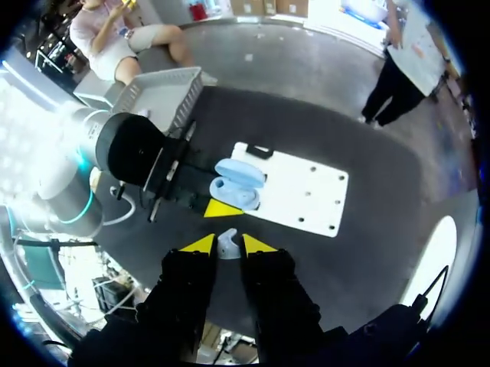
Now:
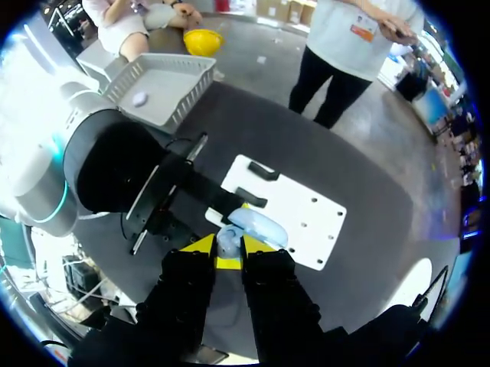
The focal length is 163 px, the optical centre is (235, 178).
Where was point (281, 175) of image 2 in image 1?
[275, 152]
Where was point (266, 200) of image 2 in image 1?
[265, 175]
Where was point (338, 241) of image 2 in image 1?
[346, 205]
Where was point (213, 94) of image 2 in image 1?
[205, 97]
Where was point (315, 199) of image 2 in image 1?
[313, 168]
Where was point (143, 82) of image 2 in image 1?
[142, 101]
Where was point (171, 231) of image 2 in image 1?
[178, 193]
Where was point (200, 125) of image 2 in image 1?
[199, 124]
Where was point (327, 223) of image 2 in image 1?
[331, 189]
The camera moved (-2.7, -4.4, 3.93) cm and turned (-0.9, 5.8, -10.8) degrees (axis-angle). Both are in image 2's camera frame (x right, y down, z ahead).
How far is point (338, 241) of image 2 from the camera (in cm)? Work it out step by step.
Match in image 1: (346, 205)
Lens distortion: too large to triangulate
Depth by eye: about 30.5 cm
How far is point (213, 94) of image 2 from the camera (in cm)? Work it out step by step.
Match in image 1: (205, 97)
Lens distortion: too large to triangulate
Depth by eye: about 40.3 cm
